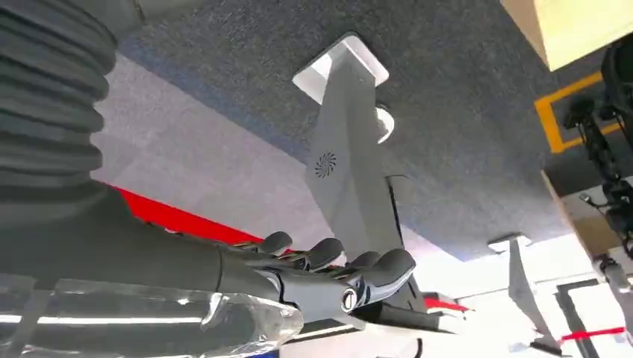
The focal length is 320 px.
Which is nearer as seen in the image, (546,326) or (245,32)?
(245,32)

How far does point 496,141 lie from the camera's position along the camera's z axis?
1.806m

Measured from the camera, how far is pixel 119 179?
1.826m

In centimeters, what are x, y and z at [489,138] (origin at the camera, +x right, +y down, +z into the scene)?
(95.4, -23.9, 177.6)

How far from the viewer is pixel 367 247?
2.769 ft

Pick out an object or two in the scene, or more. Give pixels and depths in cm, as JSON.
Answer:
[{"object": "grey stand", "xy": [345, 172], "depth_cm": 97.7}]

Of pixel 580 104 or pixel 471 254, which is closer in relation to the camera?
pixel 580 104

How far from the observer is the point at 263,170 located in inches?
73.83

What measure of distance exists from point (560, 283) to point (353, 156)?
5.125 meters

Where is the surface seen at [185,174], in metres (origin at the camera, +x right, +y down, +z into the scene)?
(-0.750, -0.041, 1.837)

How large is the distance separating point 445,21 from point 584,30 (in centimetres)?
86.0

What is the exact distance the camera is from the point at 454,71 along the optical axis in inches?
54.17

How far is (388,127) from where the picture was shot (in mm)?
1643

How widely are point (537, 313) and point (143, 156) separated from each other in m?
3.231

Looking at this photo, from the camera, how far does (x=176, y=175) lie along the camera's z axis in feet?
6.032

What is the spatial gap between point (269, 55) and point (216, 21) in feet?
0.735

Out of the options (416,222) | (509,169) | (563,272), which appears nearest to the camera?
(509,169)

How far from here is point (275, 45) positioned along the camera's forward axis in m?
1.220
